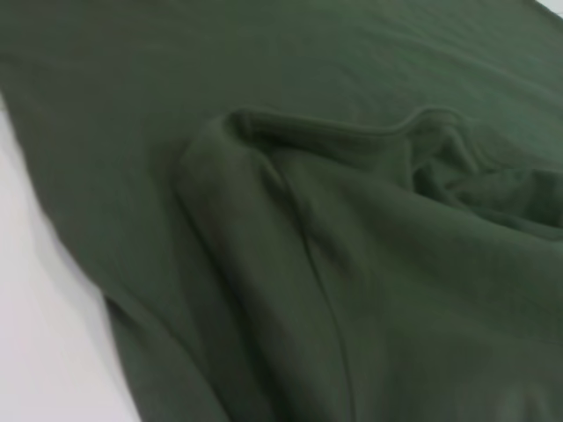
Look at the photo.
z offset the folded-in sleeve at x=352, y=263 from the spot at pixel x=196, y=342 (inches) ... 2
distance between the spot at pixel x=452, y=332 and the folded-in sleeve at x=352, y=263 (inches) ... 2
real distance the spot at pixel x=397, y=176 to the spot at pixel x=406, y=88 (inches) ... 4
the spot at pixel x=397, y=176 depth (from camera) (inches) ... 13
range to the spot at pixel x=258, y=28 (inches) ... 16
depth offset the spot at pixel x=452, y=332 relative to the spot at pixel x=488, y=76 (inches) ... -6
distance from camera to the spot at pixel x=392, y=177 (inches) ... 13
